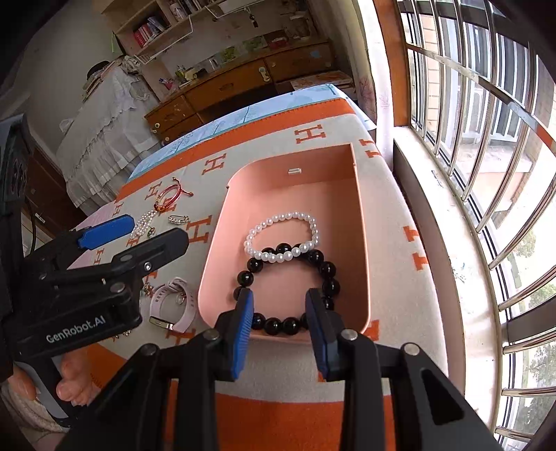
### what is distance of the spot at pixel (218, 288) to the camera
17.9 cm

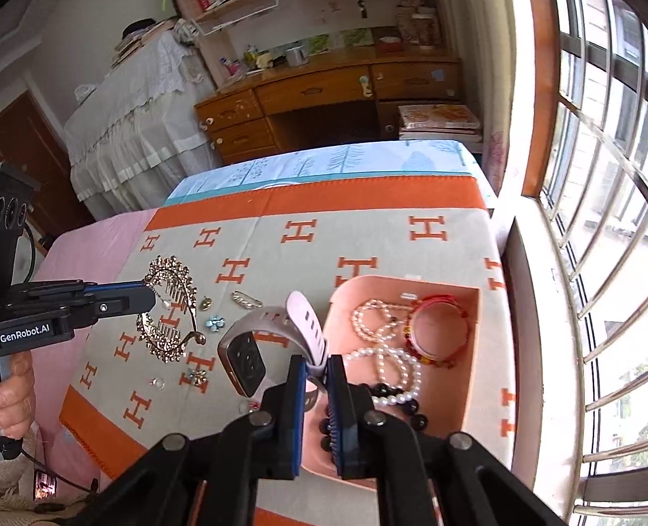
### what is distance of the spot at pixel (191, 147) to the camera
127.9 cm

